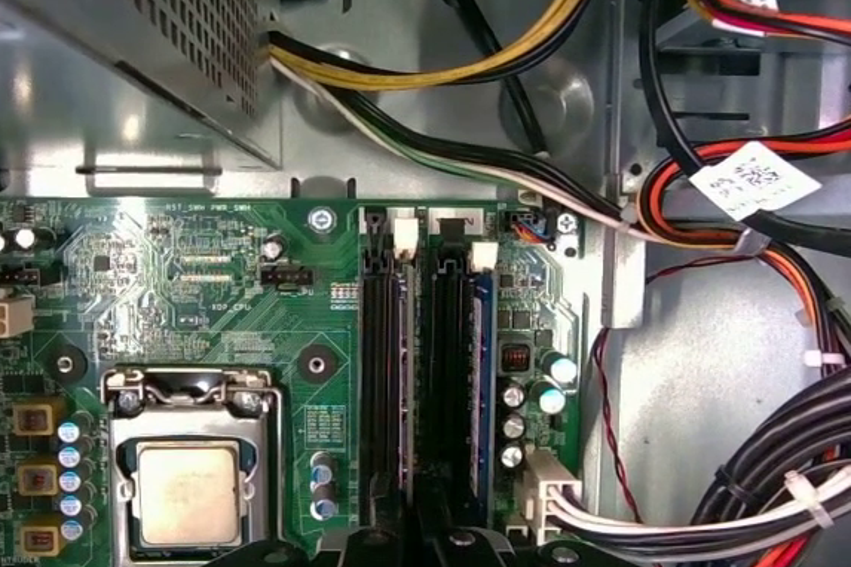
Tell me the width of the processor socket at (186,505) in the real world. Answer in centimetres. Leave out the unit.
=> 3.0
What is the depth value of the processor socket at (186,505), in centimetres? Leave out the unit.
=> 17.4
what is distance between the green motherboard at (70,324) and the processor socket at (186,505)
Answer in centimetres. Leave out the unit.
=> 6.4
